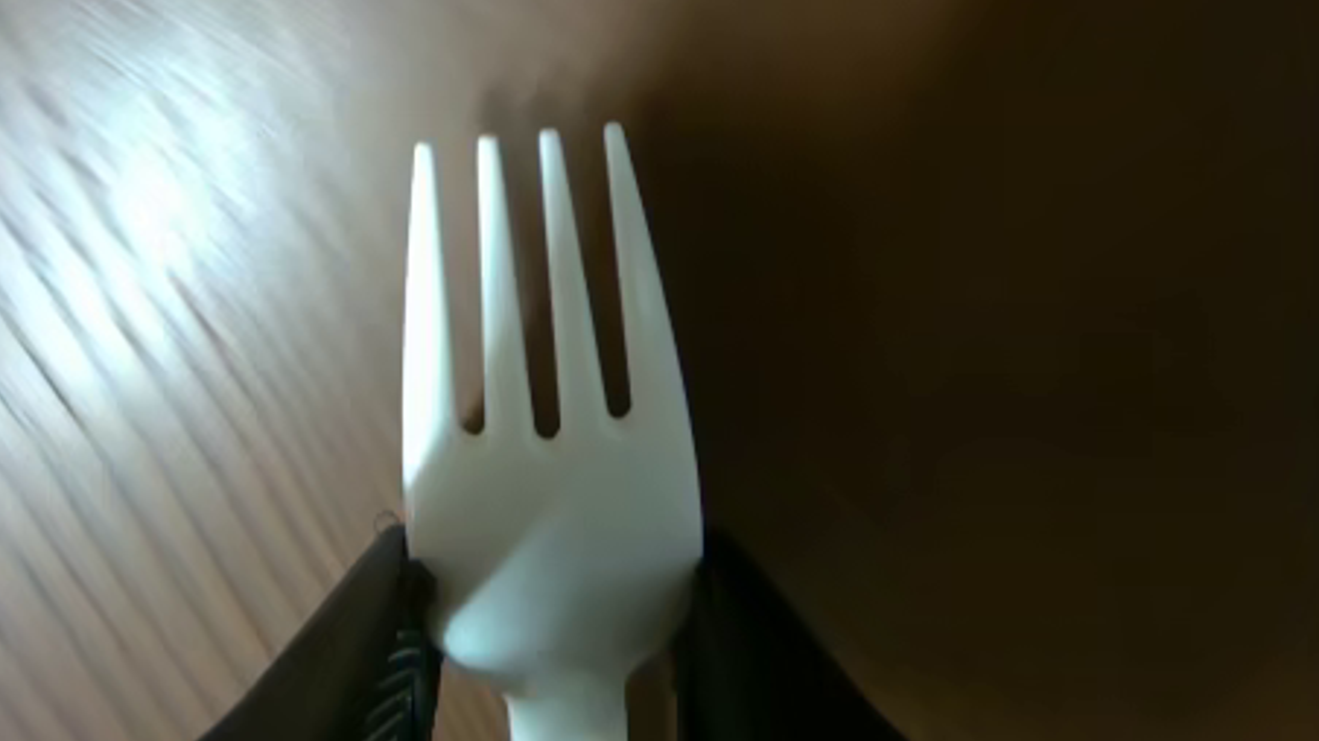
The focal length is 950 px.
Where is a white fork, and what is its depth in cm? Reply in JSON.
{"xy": [552, 520], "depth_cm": 7.9}
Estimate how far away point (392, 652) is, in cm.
7.5
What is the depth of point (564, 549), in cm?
7.9
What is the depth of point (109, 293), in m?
0.096
